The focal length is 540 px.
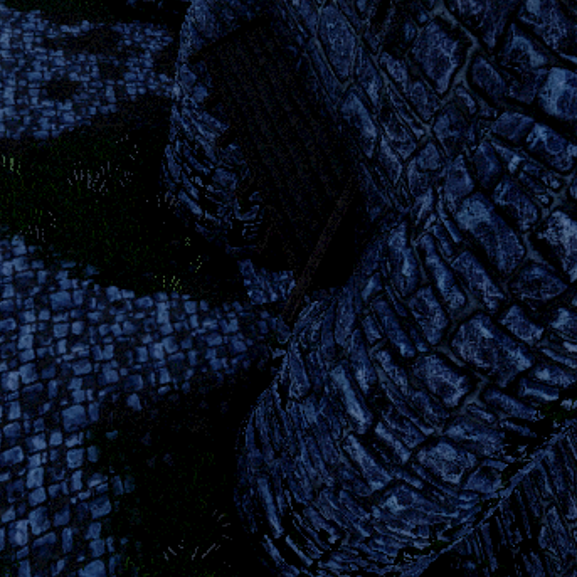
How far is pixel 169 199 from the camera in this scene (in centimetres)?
1461

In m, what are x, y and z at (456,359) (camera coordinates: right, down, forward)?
(1.77, 0.71, 5.61)

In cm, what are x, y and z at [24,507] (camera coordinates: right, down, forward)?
(-450, 368, 1040)

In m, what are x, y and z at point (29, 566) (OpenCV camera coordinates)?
(-4.18, 4.45, 9.98)

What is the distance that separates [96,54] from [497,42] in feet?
54.4

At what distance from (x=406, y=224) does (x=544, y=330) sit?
219cm

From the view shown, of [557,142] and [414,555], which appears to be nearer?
[557,142]

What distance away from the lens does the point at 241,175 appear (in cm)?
1271

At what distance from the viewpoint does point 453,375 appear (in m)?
5.71

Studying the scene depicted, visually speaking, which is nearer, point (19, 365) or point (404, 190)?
point (404, 190)

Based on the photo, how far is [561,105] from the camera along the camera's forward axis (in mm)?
4050

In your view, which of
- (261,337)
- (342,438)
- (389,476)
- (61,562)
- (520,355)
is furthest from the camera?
(261,337)

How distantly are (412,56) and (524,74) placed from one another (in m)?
1.75

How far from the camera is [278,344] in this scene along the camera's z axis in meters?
11.6

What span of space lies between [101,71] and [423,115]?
48.2 ft

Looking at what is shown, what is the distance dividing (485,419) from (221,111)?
8698 mm

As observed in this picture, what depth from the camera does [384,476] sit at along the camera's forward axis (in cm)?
700

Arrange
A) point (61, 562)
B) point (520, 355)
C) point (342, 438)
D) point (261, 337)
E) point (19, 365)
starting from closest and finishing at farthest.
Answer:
point (520, 355) → point (342, 438) → point (61, 562) → point (19, 365) → point (261, 337)

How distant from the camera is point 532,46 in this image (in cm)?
437

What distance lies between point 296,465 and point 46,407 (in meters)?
5.42

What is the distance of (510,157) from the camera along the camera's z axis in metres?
4.49

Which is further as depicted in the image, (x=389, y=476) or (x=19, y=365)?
(x=19, y=365)

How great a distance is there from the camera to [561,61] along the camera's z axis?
414cm
